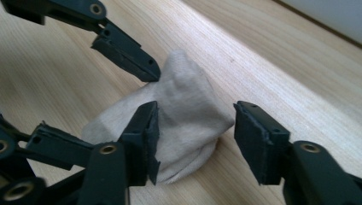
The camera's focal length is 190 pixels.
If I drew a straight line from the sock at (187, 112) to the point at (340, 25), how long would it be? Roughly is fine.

roughly 12 centimetres

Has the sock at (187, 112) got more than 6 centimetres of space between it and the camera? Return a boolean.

true

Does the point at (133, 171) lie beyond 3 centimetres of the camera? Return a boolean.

true

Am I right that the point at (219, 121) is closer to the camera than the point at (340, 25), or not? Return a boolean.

true

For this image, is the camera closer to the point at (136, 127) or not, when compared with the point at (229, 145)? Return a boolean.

true

